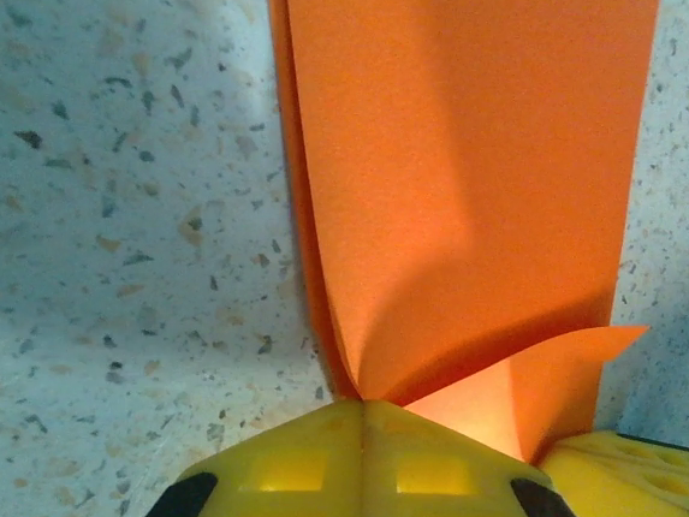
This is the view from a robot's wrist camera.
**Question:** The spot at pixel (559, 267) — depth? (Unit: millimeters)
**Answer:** I'd estimate 120 millimeters.

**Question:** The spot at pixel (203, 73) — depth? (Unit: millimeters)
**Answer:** I'd estimate 67 millimeters.

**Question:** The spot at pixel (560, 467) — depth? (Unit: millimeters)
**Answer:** I'd estimate 133 millimeters.

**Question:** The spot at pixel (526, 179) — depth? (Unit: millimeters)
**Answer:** I'd estimate 105 millimeters.

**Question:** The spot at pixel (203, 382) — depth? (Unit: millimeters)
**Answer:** I'd estimate 80 millimeters.

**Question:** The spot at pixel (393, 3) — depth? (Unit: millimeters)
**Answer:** I'd estimate 78 millimeters.

